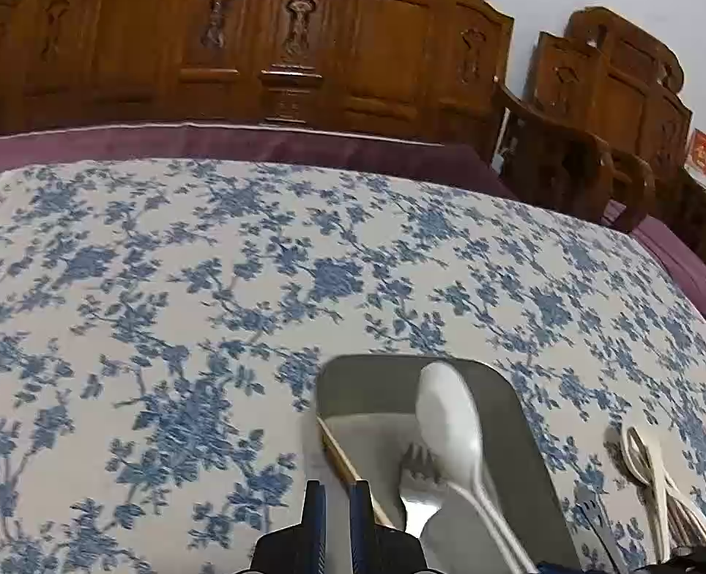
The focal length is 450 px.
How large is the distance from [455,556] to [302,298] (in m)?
0.234

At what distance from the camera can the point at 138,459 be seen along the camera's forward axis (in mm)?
224

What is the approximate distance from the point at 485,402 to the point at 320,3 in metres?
1.185

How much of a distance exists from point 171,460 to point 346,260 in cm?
25.8

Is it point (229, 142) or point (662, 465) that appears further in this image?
point (229, 142)

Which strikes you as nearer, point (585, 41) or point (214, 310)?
point (214, 310)

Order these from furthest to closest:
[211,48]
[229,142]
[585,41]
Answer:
[585,41] → [211,48] → [229,142]

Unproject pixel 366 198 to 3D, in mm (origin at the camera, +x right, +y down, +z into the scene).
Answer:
(17, -113, 565)

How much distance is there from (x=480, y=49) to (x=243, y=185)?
3.249ft

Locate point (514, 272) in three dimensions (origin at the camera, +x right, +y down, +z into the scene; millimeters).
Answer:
(182, -22, 491)

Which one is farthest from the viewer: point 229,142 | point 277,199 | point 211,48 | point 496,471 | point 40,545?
point 211,48

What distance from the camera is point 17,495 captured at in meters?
0.184

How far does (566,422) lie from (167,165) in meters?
0.557

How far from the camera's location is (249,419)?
0.264 meters

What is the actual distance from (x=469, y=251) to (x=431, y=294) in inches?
4.59

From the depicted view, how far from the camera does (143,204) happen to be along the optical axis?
18.28 inches

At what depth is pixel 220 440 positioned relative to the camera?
248mm

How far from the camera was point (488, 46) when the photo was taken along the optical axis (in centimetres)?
115.9

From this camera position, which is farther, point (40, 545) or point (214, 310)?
point (214, 310)

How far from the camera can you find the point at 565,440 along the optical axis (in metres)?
0.299

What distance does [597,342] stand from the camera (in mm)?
417

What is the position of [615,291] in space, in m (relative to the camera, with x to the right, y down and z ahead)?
(0.348, -0.010, 0.530)

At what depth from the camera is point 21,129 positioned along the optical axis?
3.328ft
